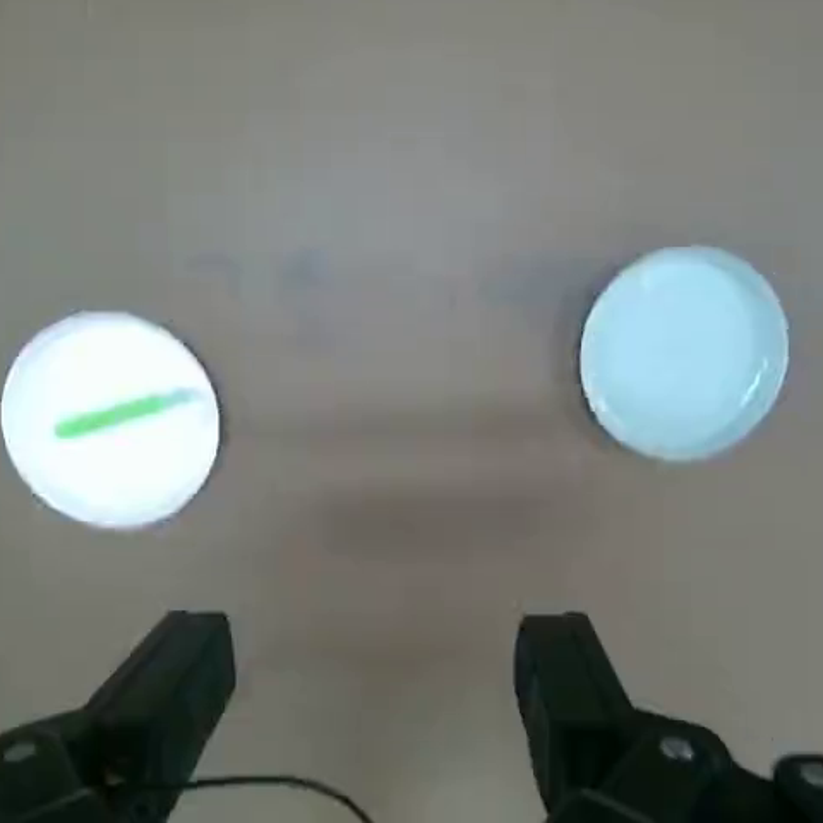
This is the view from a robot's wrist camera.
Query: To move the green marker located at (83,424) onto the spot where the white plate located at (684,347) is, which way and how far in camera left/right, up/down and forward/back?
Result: 526 millimetres to the right, 68 millimetres up, 15 millimetres forward
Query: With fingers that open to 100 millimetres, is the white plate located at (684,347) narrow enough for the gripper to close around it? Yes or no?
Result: no
